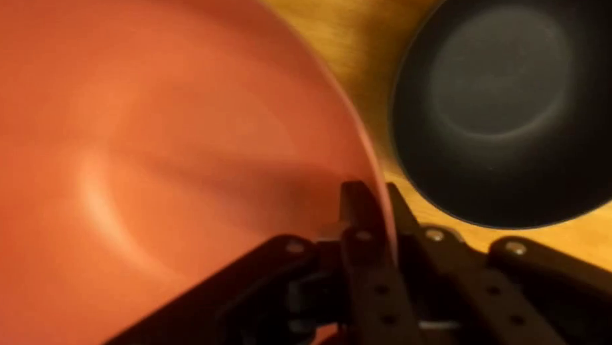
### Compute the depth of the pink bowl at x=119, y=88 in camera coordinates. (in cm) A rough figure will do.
Looks like 20 cm.

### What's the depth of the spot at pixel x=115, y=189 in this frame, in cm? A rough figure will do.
I'd estimate 22 cm.

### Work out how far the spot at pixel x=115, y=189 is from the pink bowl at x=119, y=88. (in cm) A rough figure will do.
It's about 5 cm.

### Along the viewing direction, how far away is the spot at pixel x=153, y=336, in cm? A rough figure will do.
It's 9 cm away.

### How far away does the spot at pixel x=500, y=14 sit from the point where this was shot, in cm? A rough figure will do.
About 33 cm.

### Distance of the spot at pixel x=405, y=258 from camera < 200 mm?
Yes.

